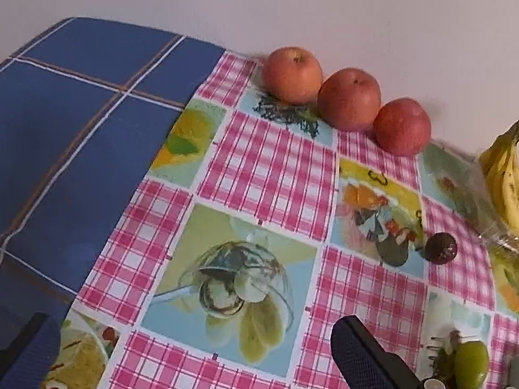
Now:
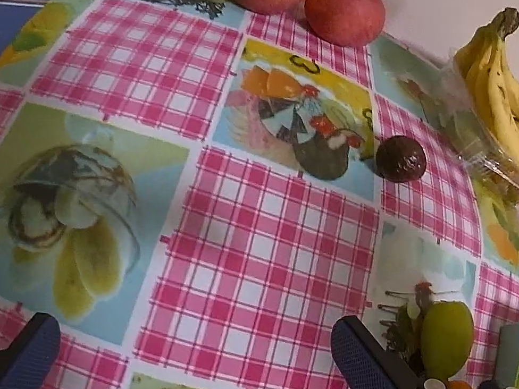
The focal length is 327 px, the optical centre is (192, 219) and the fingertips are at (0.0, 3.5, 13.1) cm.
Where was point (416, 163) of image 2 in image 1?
[451, 252]
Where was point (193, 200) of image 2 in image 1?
[321, 283]
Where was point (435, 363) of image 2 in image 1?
[462, 384]
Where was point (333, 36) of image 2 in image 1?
[394, 150]
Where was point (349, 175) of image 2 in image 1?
[409, 261]
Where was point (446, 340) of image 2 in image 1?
[470, 368]
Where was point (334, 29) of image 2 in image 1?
[396, 146]
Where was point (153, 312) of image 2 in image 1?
[303, 355]
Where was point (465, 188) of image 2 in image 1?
[483, 261]
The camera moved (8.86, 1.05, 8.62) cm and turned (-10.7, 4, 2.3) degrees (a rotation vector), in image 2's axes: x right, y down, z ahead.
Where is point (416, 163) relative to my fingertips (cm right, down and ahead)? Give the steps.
Same point in image 1: (451, 252)
Lens distortion: too large to triangulate
Depth ≈ 17.5 cm
Right of the camera ≈ 14.6 cm
Down from the camera ≈ -3.6 cm
From the fingertips = (right, down, depth) - fingertips = (14.6, -3.6, 17.5) - (0.0, 3.5, 13.1) = (14.6, -7.1, 4.4) cm
Would closing now pinch that exact spot? no
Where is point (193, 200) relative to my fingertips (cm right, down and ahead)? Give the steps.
Same point in image 1: (321, 283)
Lens distortion: too large to triangulate
Depth ≈ 17.4 cm
Right of the camera = (x - centre x) × depth / focal length = (193 - 192) × 17.4 / 327 = 0.1 cm
Down from the camera = (y - centre y) × depth / focal length = (200 - 219) × 17.4 / 327 = -1.0 cm
From the fingertips = (right, down, depth) - fingertips = (0.1, -1.0, 17.4) - (0.0, 3.5, 13.1) = (0.1, -4.5, 4.3) cm
Would closing now pinch that exact spot? no
